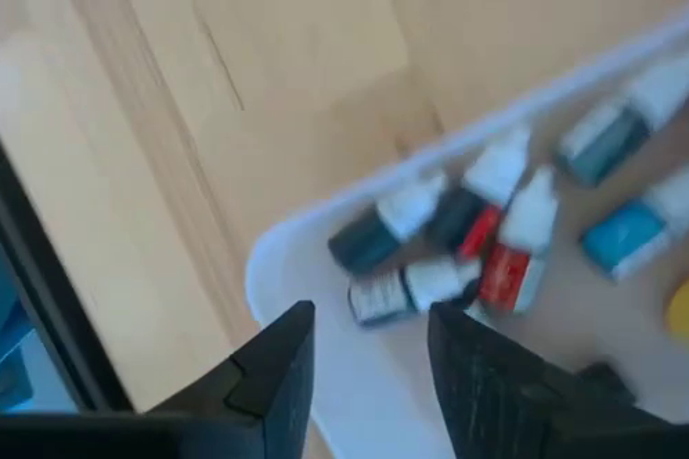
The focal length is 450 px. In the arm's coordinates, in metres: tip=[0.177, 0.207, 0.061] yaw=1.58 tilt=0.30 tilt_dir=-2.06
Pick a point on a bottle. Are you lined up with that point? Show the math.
Bottle: at (609, 136)
Spot straight below the gripper: (401, 265)
Error right in the picture ≈ 0.063 m
Error up in the picture ≈ 0.045 m
Picture right, in the arm's axes = (cos(yaw), sin(yaw)) = (cos(1.58), sin(1.58)) = (-0.009, 1.000)
Picture up, in the arm's axes = (-sin(yaw), cos(yaw)) = (-1.000, -0.009)
Move = error right × picture right + error up × picture up = 0.063 × (-0.009, 1.000) + 0.045 × (-1.000, -0.009) = (-0.046, 0.063) m
Target = tip + move = (0.177, 0.207) + (-0.046, 0.063) = (0.131, 0.270) m
Distance to move = √((-0.046)² + 0.063²) = 0.078 m
Lined up (within 0.02 m)? 0.078 ≥ 0.02, so no
